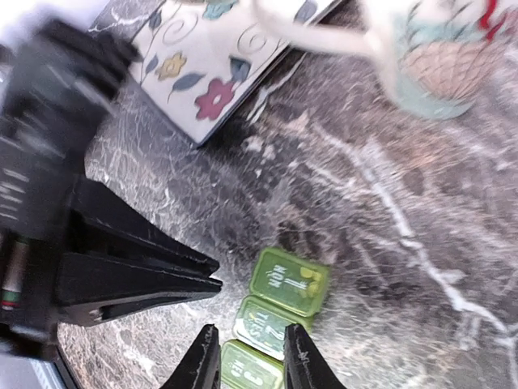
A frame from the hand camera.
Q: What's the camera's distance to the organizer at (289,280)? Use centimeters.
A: 14.0
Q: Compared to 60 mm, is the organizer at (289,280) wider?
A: no
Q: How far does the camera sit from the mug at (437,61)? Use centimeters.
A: 9.0
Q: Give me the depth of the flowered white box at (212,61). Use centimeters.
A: 22.0
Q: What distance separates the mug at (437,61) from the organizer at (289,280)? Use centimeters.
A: 12.8
